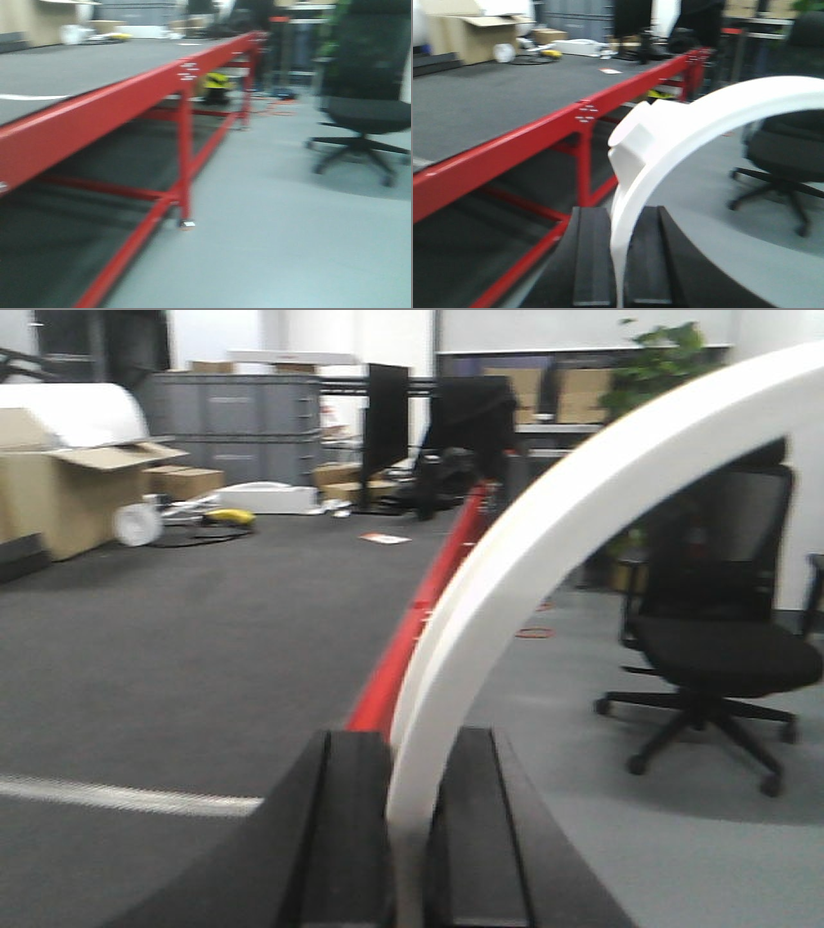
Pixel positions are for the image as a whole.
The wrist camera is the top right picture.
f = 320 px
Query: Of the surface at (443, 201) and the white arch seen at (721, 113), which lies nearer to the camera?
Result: The white arch seen at (721, 113)
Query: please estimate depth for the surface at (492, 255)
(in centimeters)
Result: 160.5 centimeters
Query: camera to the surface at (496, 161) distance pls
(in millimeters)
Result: 878 millimeters
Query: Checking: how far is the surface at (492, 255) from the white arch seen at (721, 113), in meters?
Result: 1.744 meters
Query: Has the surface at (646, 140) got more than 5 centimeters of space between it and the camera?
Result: Yes
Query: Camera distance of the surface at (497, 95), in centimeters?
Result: 110.5 centimeters
